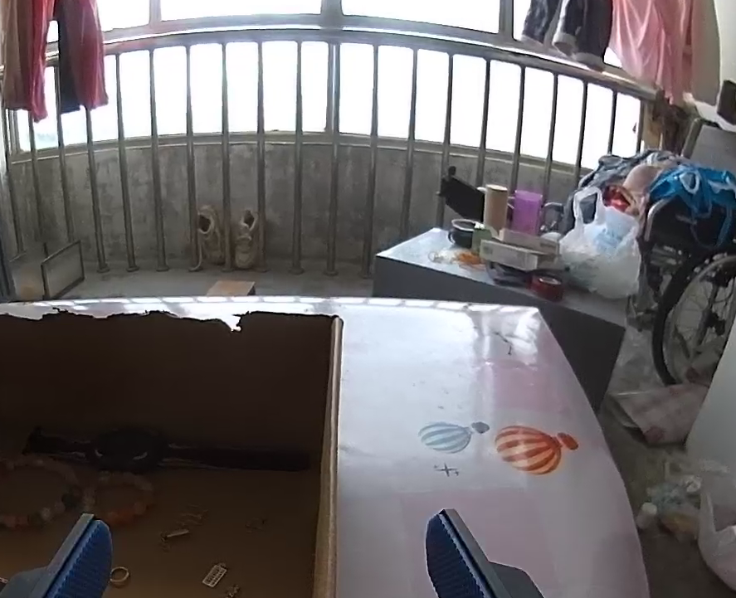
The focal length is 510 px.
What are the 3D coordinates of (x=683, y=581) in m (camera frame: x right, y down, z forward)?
(0.725, 0.551, 0.837)

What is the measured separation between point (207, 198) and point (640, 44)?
184.8 cm

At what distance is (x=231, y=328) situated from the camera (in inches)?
13.00

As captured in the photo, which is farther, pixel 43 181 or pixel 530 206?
pixel 43 181

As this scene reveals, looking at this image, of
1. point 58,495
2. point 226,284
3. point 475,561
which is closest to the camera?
point 475,561

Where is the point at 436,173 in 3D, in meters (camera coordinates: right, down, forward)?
(0.288, -0.511, 2.040)

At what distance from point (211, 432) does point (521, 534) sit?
9.31 inches

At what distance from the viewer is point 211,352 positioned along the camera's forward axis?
334 millimetres

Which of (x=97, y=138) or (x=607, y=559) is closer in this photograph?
(x=607, y=559)

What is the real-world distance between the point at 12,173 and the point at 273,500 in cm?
231.2

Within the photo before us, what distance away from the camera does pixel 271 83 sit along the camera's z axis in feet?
6.12

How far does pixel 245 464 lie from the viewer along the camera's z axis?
34.7cm

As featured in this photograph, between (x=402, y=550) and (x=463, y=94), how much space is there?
6.344ft

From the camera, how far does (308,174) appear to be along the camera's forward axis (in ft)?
6.63

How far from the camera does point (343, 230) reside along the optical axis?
83.34 inches

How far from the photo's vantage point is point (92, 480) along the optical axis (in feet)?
1.01

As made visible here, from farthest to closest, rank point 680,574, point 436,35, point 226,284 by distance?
point 436,35 → point 226,284 → point 680,574

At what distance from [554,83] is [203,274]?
5.523 ft

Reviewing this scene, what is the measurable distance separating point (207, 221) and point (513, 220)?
52.66 inches

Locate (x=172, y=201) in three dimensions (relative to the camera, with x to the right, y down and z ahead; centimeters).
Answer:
(-79.4, -43.2, 201.5)

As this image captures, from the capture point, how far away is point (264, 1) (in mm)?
1894

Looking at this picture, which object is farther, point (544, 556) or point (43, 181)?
point (43, 181)

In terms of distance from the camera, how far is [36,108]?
4.108 ft
